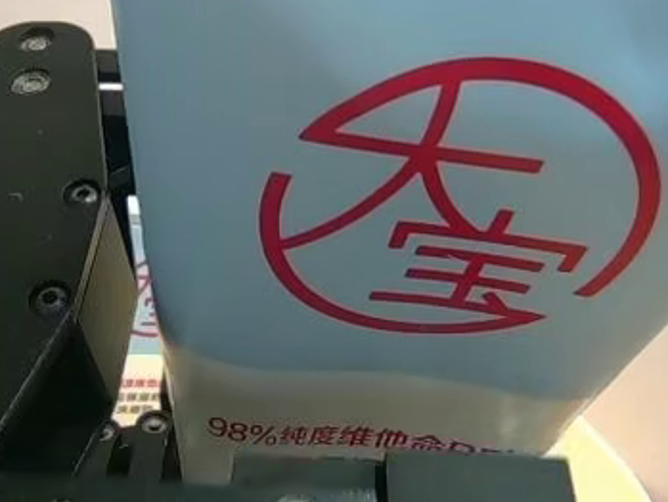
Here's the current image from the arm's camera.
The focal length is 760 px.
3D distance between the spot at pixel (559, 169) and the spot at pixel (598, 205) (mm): 9
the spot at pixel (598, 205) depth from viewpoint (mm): 105
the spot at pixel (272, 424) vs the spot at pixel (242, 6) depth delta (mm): 56
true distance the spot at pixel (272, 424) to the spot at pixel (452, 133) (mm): 70
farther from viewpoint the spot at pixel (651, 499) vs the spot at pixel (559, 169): spot at pixel (651, 499)
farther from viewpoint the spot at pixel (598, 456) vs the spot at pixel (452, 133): spot at pixel (598, 456)
